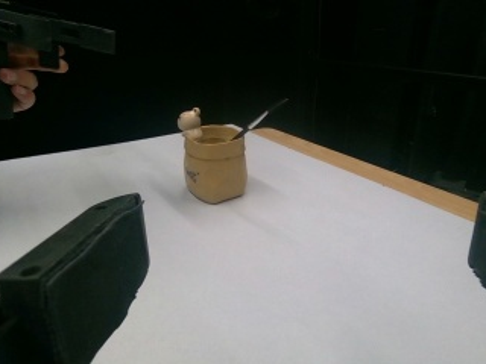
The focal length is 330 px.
depth at the small tan cup ... 374 mm
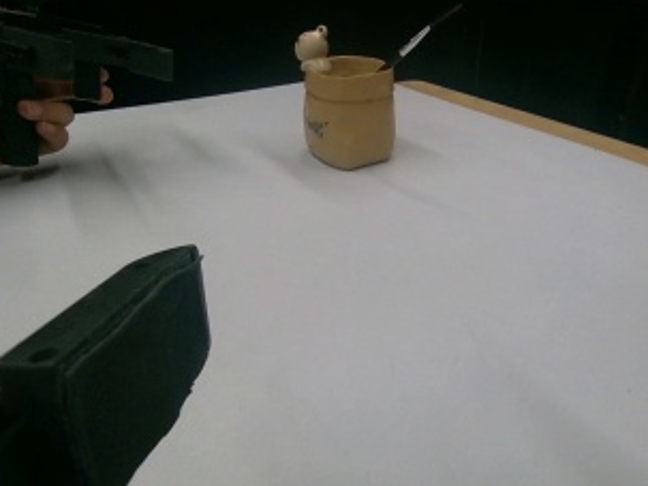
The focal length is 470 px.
depth at the small tan cup ... 362 mm
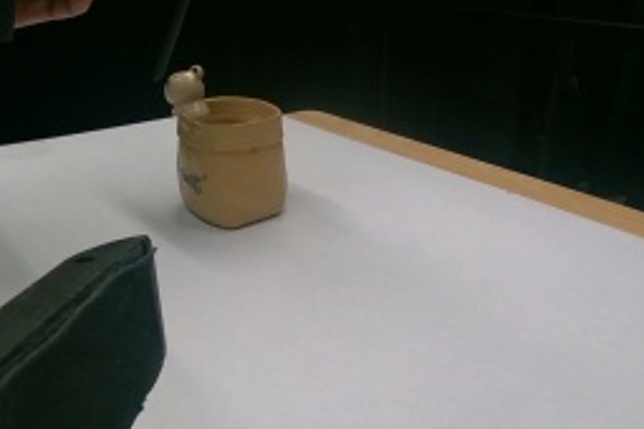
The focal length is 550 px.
depth at the small tan cup ... 370 mm
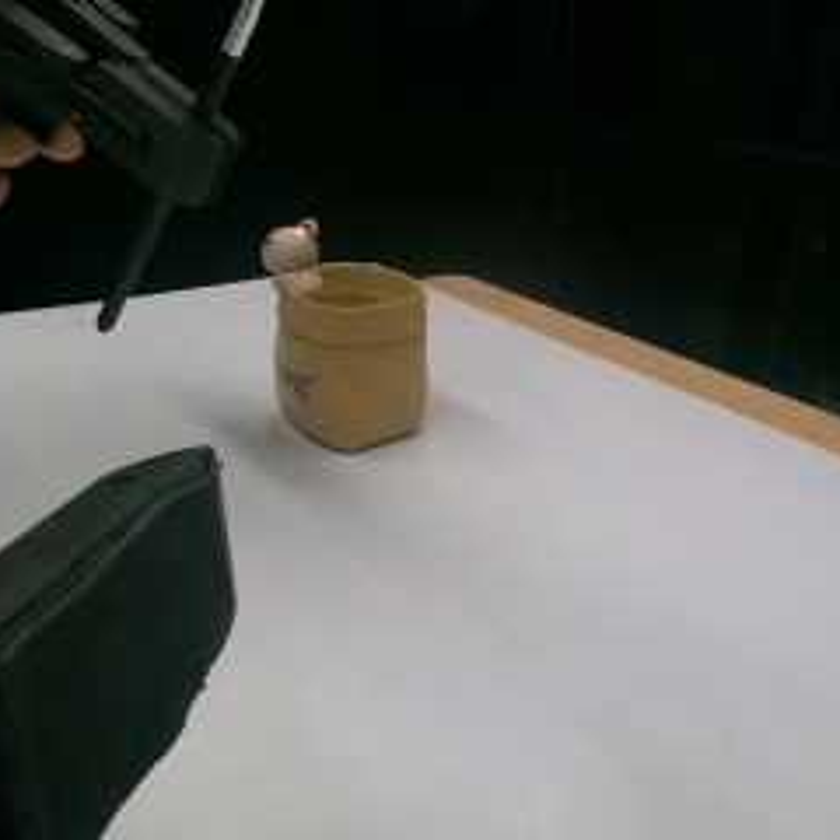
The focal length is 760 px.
depth at the small tan cup ... 361 mm
